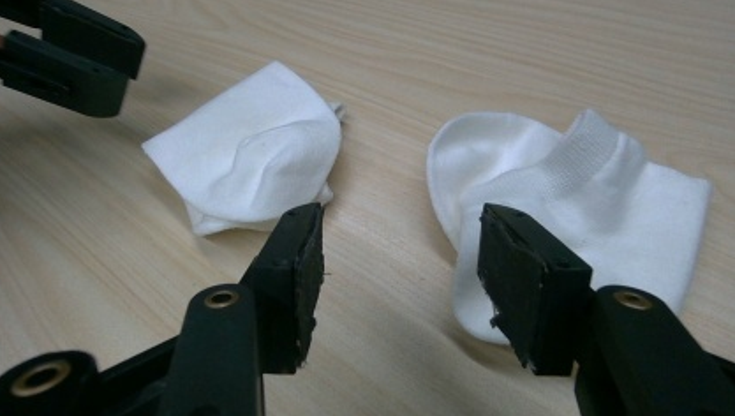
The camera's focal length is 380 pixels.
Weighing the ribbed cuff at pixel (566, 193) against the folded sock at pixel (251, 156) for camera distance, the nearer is the ribbed cuff.
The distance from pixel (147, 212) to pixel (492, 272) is 163 mm.
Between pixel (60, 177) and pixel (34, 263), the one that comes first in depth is pixel (34, 263).
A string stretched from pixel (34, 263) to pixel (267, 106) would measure 127 mm.
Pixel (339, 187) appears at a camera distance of 179 mm.
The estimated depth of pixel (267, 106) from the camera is 189 mm.
